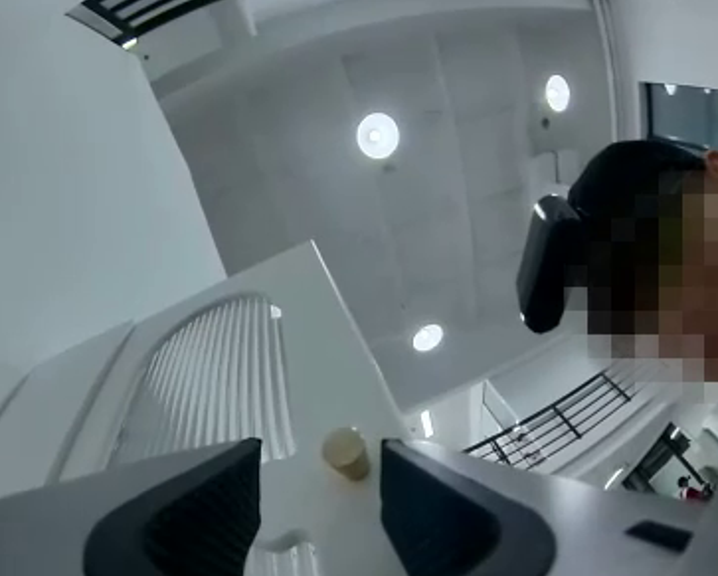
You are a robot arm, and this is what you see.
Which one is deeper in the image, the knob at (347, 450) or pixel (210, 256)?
Pixel (210, 256)
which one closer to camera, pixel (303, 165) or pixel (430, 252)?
Pixel (303, 165)
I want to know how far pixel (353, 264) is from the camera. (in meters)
4.99 m
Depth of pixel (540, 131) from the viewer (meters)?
4.54 m
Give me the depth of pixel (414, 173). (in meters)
4.50 m
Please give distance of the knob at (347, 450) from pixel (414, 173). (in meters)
4.83 m
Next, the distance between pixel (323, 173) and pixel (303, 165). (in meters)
0.31 m
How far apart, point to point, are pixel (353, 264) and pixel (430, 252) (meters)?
1.36 m
